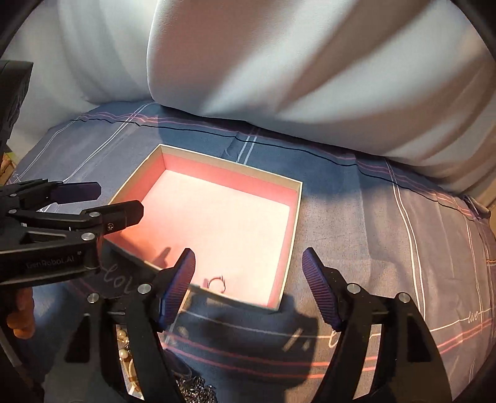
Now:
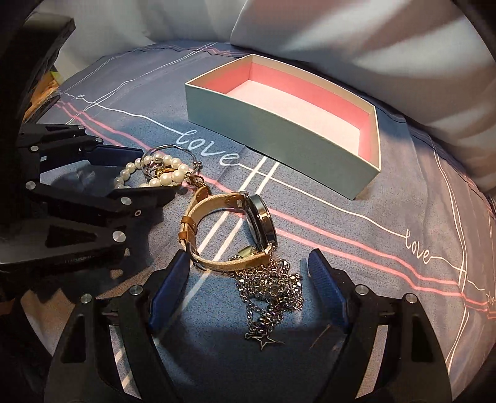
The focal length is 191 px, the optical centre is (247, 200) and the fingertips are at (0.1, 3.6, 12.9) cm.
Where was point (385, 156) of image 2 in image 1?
[319, 235]
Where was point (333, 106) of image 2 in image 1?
[254, 188]
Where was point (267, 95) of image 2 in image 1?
[183, 193]
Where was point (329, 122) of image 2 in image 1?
[250, 213]
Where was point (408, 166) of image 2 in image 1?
[350, 239]
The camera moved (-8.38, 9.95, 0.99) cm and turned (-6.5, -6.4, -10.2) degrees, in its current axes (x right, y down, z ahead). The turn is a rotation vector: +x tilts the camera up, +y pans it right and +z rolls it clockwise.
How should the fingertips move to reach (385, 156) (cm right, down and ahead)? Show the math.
Same point in image 1: (319, 235)
Lens distortion: too large to triangulate
Depth by eye ≈ 21.0 cm
Right of the camera ≈ 19.4 cm
Down from the camera ≈ -6.2 cm
From the fingertips = (right, down, depth) - fingertips = (19.4, -6.2, 21.0) - (0.1, 3.6, 12.9) = (19.3, -9.8, 8.1) cm
Between the fingers? no
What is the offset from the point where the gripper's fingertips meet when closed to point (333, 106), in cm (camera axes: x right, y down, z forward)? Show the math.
Same point in image 1: (254, 188)
Lens distortion: too large to triangulate
Depth by eye ≈ 23.5 cm
Right of the camera ≈ 12.6 cm
Down from the camera ≈ -13.8 cm
From the fingertips = (right, down, depth) - fingertips = (12.6, -13.8, 23.5) - (0.1, 3.6, 12.9) = (12.5, -17.4, 10.6) cm
Between the fingers? no
